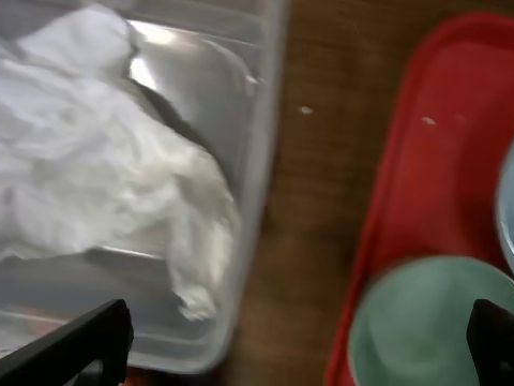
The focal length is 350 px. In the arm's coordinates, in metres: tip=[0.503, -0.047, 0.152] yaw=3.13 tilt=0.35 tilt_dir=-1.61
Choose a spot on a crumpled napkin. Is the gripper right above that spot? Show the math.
Crumpled napkin: at (77, 183)
Where the gripper would land: (298, 216)
Gap right in the picture ≈ -0.146 m
Gap up in the picture ≈ 0.024 m
Picture right, in the arm's axes = (cos(yaw), sin(yaw)) = (cos(3.13), sin(3.13)) = (-1.000, 0.012)
Picture up, in the arm's axes = (-sin(yaw), cos(yaw)) = (-0.012, -1.000)
Move = gap right × picture right + gap up × picture up = -0.146 × (-1.000, 0.012) + 0.024 × (-0.012, -1.000) = (0.146, -0.026) m
New position = tip + move = (0.503, -0.047) + (0.146, -0.026) = (0.649, -0.073) m
Length of the move = √(0.146² + (-0.026)²) = 0.148 m
Lined up (within 0.02 m)? 0.148 ≥ 0.02, so no
